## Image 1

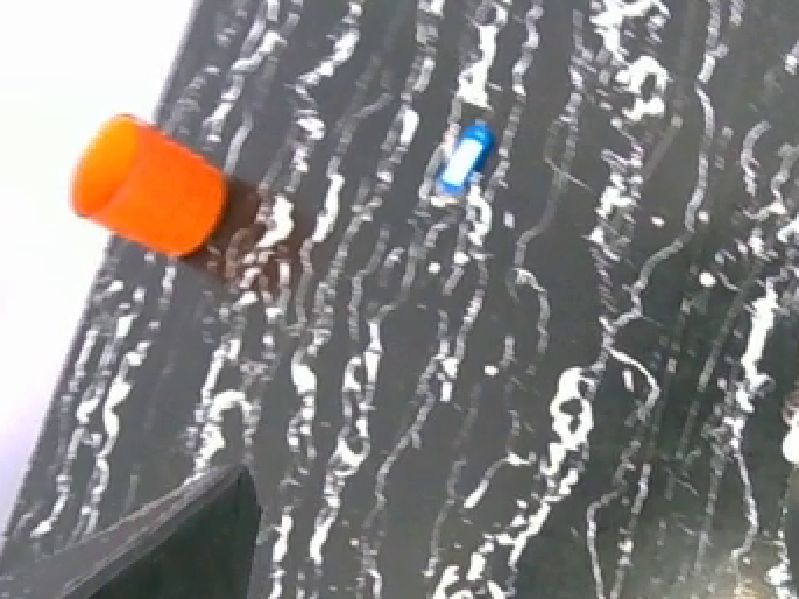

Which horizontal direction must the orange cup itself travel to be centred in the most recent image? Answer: Right.
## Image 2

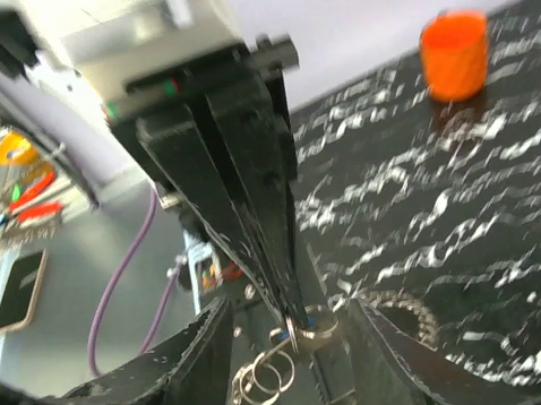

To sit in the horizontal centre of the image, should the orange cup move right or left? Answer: Left.
